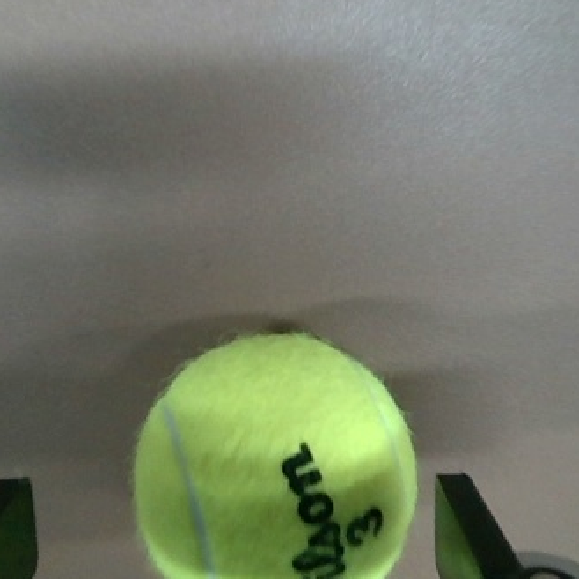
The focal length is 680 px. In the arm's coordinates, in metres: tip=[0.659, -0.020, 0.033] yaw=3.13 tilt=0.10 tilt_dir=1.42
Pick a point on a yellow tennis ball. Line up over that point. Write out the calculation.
Yellow tennis ball: pixel (277, 479)
Spot straight below the gripper: (235, 491)
Gap right in the image ≈ 0.011 m
Gap up in the image ≈ 0.017 m
Image right, in the arm's axes = (cos(yaw), sin(yaw)) = (cos(3.13), sin(3.13)) = (-1.000, 0.012)
Image up, in the arm's axes = (-sin(yaw), cos(yaw)) = (-0.012, -1.000)
Move = gap right * image right + gap up * image up = 0.011 * (-1.000, 0.012) + 0.017 * (-0.012, -1.000) = (-0.011, -0.017) m
Target = tip + move = (0.659, -0.020) + (-0.011, -0.017) = (0.648, -0.037) m
Distance to move = sqrt((-0.011)^2 + (-0.017)^2) = 0.02025 m
Lined up to begin with (within 0.02 m)? 0.02025 >= 0.02, so no
